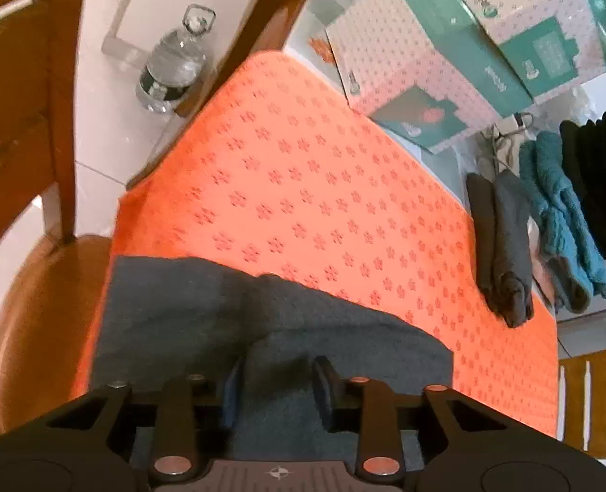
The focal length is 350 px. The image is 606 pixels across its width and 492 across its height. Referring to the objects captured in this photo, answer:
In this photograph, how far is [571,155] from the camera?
49.9 cm

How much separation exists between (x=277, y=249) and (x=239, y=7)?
3.248 ft

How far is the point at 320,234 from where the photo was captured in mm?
241

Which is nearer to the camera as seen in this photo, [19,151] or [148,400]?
[148,400]

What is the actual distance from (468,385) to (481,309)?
104 mm

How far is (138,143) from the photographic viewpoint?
40.07 inches

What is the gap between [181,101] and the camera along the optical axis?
1089mm

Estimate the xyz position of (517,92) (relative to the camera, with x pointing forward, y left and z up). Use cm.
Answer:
(29.7, -22.5, 16.4)

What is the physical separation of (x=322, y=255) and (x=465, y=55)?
0.715 ft

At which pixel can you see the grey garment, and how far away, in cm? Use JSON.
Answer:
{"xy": [188, 308], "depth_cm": 15.7}

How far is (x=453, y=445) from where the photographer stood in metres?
0.06

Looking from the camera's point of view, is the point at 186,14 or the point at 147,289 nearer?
the point at 147,289

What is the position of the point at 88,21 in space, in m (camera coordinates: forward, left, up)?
(1.013, 0.825, 0.927)

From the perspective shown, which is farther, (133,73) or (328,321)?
(133,73)

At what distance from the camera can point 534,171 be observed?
53.4 centimetres

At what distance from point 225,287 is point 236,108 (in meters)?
0.14

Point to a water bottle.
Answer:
(174,66)

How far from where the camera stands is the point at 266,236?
0.692 feet

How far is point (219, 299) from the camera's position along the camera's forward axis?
0.548ft
